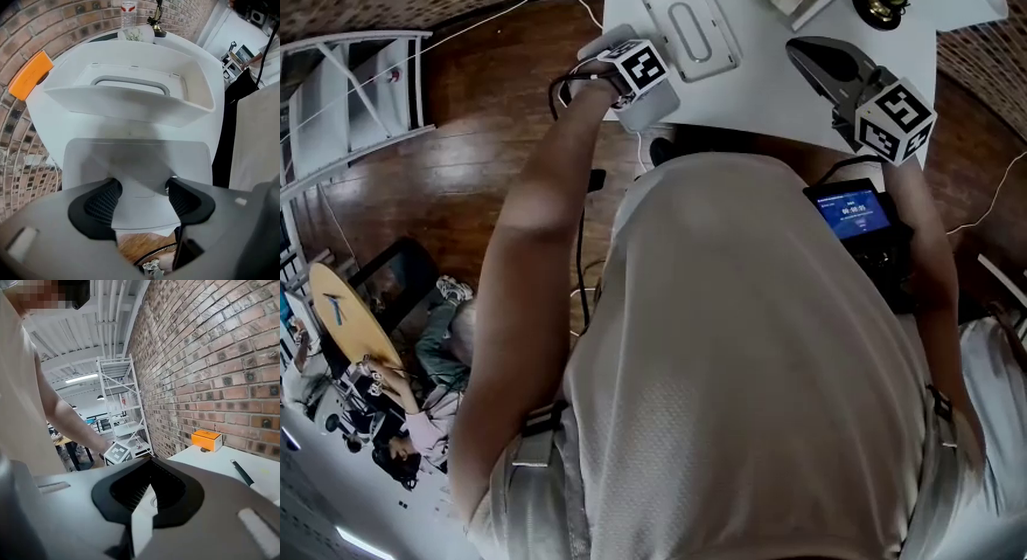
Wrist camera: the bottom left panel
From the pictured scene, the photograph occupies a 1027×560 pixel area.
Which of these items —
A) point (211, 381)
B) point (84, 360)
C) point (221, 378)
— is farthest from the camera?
point (84, 360)

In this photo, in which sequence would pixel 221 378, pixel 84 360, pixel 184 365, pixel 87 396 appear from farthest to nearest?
pixel 87 396, pixel 84 360, pixel 184 365, pixel 221 378

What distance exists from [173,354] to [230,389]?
46.5cm

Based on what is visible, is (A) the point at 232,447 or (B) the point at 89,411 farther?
(B) the point at 89,411

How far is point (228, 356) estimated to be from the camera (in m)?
0.23

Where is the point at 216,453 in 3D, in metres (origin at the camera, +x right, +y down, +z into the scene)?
(0.355, 0.169, 0.336)

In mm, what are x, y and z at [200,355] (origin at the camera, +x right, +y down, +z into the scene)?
(308, -340, 355)

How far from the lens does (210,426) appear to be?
1.427 ft

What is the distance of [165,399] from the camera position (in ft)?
2.76

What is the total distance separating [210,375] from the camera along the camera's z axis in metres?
0.34

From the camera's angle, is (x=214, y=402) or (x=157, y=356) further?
(x=157, y=356)

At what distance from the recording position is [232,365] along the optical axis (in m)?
0.22

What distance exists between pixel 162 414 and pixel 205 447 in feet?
2.10

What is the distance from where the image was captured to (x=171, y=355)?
57.1cm

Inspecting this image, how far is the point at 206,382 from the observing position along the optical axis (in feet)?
1.24

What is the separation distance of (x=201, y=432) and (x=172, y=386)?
0.43 meters

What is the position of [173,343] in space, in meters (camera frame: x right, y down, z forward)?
(0.222, -0.548, 0.504)

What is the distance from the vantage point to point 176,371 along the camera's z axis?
57.8 centimetres

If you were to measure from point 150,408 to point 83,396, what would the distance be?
301.4 cm

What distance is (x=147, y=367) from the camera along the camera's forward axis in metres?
1.06

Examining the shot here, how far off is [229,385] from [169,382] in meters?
0.49

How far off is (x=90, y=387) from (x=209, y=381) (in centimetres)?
368.8
